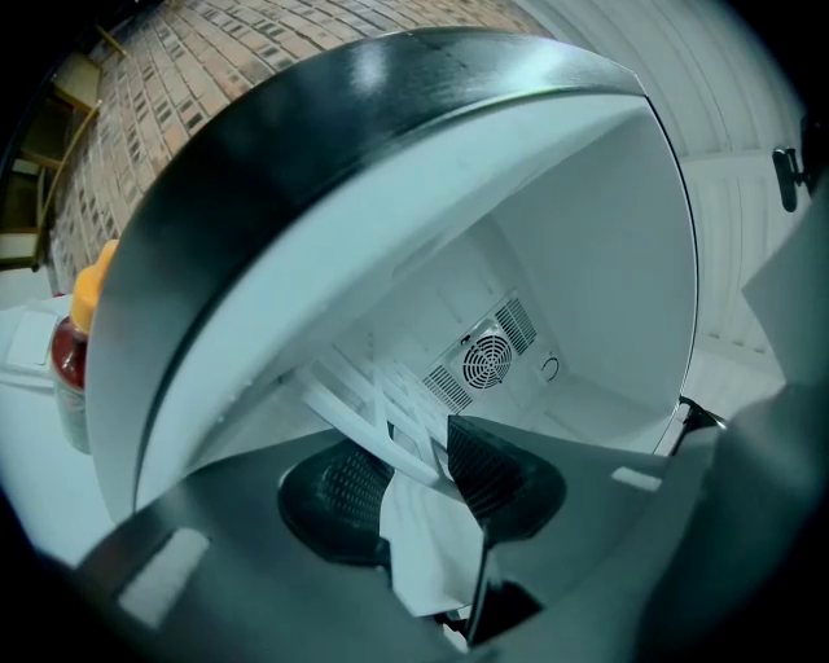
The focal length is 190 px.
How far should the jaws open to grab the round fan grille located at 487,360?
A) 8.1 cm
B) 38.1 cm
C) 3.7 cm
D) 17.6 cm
A) 8.1 cm
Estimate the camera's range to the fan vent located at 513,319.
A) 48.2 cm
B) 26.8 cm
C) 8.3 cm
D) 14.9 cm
B) 26.8 cm
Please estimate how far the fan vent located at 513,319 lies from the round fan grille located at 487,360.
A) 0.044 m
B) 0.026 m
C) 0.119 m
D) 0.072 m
D) 0.072 m
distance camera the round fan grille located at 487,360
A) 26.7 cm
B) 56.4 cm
A) 26.7 cm
